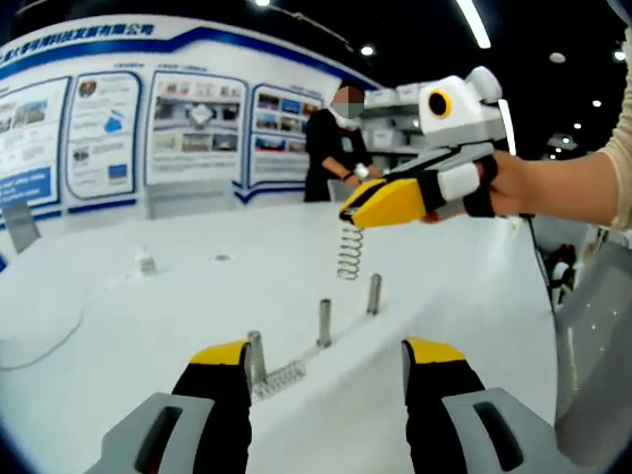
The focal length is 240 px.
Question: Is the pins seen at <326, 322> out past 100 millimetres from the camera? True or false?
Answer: True

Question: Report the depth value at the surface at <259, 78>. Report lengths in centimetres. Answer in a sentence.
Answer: The camera is separated from the surface at <259, 78> by 203.5 centimetres.

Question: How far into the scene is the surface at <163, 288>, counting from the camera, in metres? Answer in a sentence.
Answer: The depth of the surface at <163, 288> is 0.336 metres.

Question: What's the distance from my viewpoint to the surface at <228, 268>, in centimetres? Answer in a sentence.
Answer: The z-distance from the camera to the surface at <228, 268> is 44.1 centimetres.

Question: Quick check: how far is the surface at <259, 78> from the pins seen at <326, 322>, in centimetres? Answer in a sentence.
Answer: From the surface at <259, 78> to the pins seen at <326, 322> it is 255.1 centimetres.

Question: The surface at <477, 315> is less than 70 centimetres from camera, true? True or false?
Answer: True

